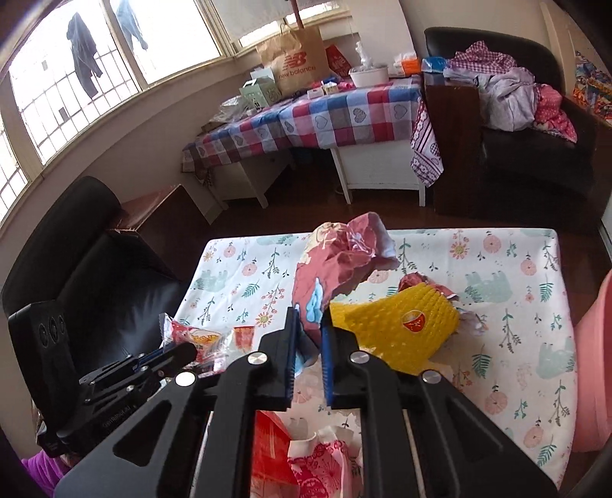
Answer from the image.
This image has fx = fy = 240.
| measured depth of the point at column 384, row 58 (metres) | 0.881 |
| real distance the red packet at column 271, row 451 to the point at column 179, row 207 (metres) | 0.590 |
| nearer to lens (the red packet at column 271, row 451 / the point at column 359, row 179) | red packet at column 271, row 451 |
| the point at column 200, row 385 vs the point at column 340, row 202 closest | point at column 200, row 385 |
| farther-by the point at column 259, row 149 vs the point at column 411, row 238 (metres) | 0.773 |
